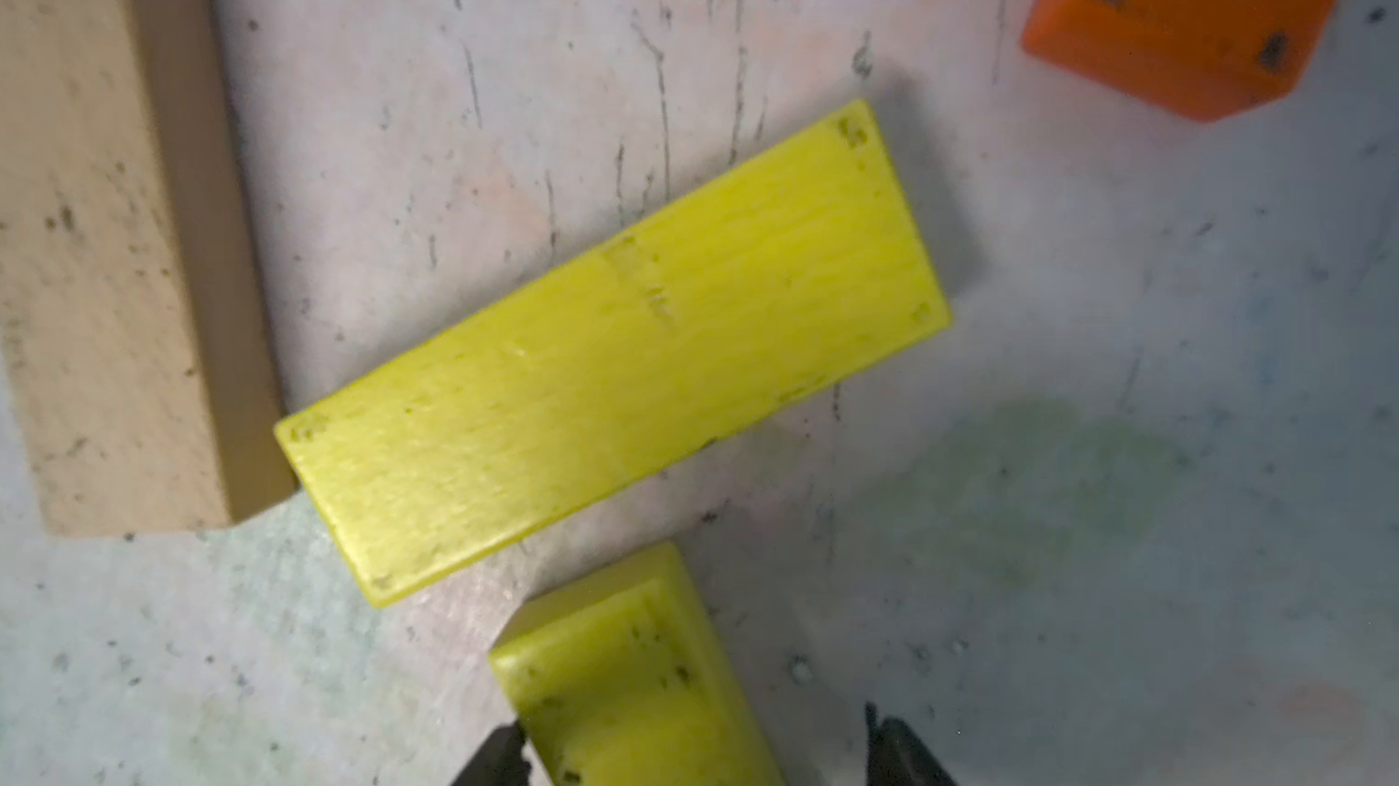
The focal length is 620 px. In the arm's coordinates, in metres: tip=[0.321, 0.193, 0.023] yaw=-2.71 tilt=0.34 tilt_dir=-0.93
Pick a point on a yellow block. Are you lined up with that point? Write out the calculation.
Yellow block: at (634, 684)
Where the gripper would land: (687, 750)
Gap right in the image ≈ -0.007 m
Gap up in the image ≈ 0.014 m
Image right, in the arm's axes = (cos(yaw), sin(yaw)) = (cos(-2.71), sin(-2.71)) = (-0.908, -0.418)
Image up, in the arm's axes = (-sin(yaw), cos(yaw)) = (0.418, -0.908)
Move = gap right × image right + gap up × image up = -0.007 × (-0.908, -0.418) + 0.014 × (0.418, -0.908) = (0.012, -0.010) m
New position = tip + move = (0.321, 0.193) + (0.012, -0.010) = (0.333, 0.183) m
Length of the move = √(0.012² + (-0.010)²) = 0.016 m
Lined up (within 0.02 m)? 0.016 < 0.02, so yes
